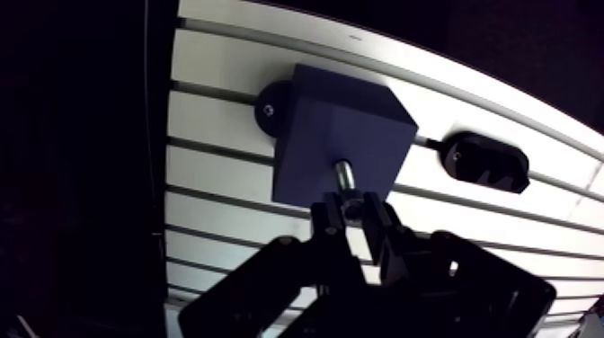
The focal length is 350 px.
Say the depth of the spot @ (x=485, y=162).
255 mm
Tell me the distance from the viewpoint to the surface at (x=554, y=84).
243 mm
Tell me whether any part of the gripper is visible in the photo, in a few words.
Yes, it's visible.
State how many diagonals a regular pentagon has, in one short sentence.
A regular pentagon has five diagonals.
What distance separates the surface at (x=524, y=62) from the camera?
236 mm
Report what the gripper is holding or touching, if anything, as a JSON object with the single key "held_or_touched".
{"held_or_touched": "shiny metal cylindrical pin"}
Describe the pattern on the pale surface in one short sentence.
It has long, roughly parallel dark grooves running across it.
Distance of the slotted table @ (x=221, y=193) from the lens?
308 mm
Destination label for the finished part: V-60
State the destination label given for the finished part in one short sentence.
The finished part's destination label is V-60.
